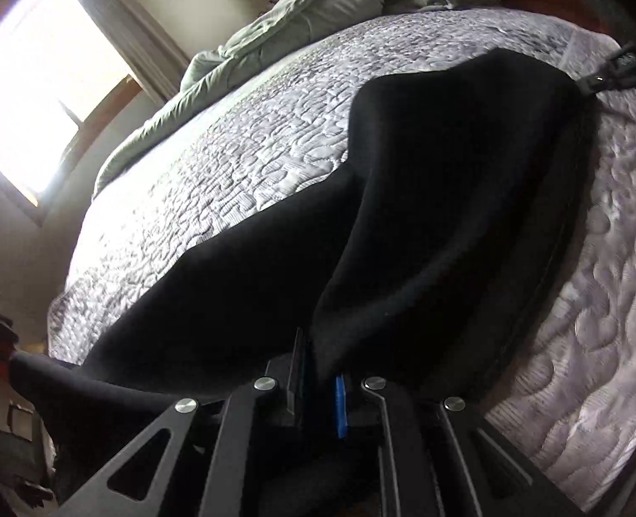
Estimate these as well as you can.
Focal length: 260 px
Operator: From where the camera stands, is the spot at <305, 204> or the spot at <525, 232> closer?
Robot: spot at <525, 232>
Operator: Depth comparison between the spot at <370, 416> and the spot at <249, 341>: which is farther?
Robot: spot at <249, 341>
Operator: What's the distance from my viewpoint to the spot at <312, 208>? (Unit: inches) Round it.
Robot: 6
Operator: does the spot at <452, 381> sit closer to the lens than the spot at <140, 331> does
Answer yes or no.
Robot: yes
Operator: How far is the spot at <525, 232> away from the spot at <305, 204>? (Unit: inches) Round it.
Robot: 5
Operator: Find the distance between the spot at <312, 208> and the spot at <249, 341>. (Unit: inches) Round it.
Robot: 3
